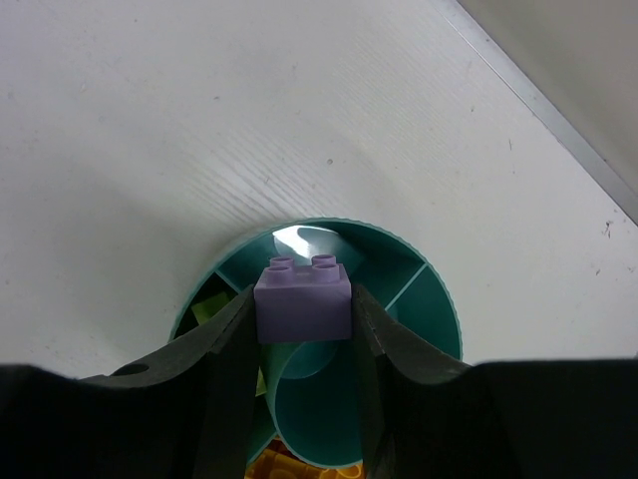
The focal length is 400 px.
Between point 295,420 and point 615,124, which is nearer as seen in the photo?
point 295,420

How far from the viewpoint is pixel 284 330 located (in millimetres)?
132

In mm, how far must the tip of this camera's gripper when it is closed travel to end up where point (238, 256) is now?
51

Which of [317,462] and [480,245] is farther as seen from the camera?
[480,245]

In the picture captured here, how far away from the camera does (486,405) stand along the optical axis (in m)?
0.034

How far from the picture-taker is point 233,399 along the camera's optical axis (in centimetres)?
9.5

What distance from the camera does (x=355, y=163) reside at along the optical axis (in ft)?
0.941

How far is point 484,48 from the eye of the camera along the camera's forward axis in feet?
1.048

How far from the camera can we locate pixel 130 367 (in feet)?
0.253

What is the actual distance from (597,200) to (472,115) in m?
0.153

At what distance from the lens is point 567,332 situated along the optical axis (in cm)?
35.5

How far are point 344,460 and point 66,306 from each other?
188 mm

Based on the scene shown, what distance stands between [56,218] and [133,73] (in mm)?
100

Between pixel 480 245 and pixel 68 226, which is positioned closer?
pixel 68 226

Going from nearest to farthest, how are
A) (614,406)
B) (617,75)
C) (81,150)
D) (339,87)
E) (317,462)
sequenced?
(614,406)
(317,462)
(81,150)
(339,87)
(617,75)

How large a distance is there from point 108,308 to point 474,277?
27.0cm

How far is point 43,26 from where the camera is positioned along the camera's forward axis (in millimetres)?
228

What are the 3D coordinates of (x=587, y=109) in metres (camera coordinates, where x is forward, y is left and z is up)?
(0.345, -0.236, 0.118)

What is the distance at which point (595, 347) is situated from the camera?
366mm

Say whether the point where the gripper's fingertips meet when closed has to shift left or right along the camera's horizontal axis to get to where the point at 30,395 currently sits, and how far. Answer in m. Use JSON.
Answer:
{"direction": "left", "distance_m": 0.021}

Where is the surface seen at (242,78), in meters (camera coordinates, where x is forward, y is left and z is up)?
(0.261, 0.052, 0.109)

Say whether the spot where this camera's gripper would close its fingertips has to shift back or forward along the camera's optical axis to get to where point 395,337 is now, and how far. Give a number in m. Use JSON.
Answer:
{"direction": "back", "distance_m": 0.058}

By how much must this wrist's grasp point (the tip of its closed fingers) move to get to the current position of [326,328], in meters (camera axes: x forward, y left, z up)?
(-0.017, -0.007, -0.010)

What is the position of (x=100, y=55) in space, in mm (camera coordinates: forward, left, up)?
(237, 134, 114)

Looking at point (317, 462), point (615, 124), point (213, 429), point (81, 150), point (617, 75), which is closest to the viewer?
point (213, 429)

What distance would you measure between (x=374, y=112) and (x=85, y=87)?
0.622ft
